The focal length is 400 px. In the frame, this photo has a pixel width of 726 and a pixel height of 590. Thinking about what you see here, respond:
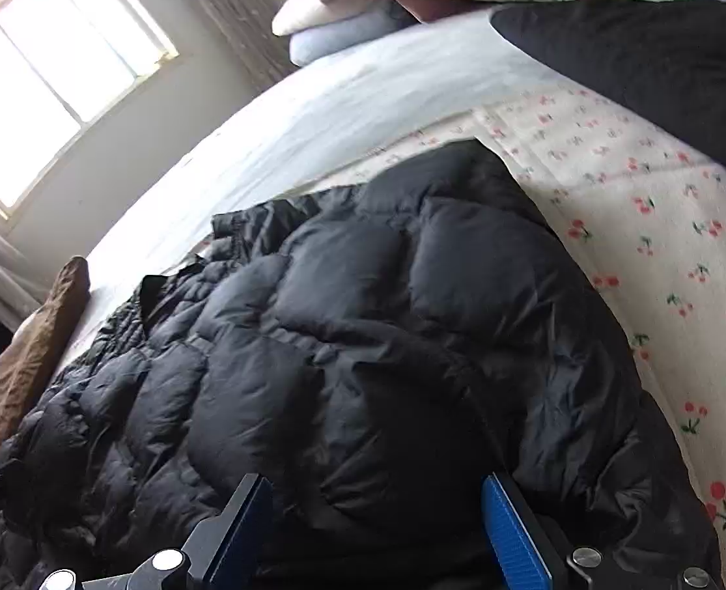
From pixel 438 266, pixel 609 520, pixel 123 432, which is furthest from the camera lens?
pixel 123 432

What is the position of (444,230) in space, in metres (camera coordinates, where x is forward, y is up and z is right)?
(0.164, 0.028, 0.033)

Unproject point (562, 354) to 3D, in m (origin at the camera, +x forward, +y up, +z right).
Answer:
(0.109, -0.016, 0.060)

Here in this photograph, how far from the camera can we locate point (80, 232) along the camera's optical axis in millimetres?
1862

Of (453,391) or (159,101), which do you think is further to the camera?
(159,101)

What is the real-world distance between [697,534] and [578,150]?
26.2 cm

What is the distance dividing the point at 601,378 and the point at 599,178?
0.588 ft

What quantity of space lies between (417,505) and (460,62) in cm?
63.7

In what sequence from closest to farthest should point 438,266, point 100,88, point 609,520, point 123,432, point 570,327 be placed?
point 609,520 < point 570,327 < point 438,266 < point 123,432 < point 100,88

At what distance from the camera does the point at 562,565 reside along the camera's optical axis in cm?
5.9

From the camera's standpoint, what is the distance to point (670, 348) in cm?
13.0

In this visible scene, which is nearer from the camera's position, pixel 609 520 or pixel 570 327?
pixel 609 520

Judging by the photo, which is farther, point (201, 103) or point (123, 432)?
point (201, 103)

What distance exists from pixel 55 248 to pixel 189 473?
2.370m

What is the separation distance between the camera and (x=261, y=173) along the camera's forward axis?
0.559 metres

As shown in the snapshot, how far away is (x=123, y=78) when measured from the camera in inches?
73.09

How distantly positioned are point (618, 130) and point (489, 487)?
29.2 centimetres

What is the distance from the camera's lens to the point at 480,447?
0.109 meters

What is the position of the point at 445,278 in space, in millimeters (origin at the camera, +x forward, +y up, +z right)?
(146, 7, 30)

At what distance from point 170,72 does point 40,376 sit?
211.1 centimetres

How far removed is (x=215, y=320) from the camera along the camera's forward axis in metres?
0.214

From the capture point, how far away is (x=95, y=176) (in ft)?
6.081

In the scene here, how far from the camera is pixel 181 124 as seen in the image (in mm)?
2042
